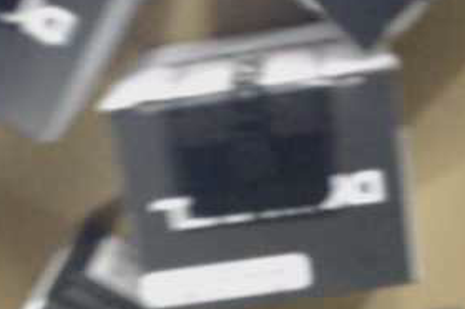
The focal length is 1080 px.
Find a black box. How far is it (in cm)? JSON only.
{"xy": [261, 143], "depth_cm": 21.7}
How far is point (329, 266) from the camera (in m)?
0.227
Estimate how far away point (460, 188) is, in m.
0.277
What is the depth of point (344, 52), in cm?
22.4
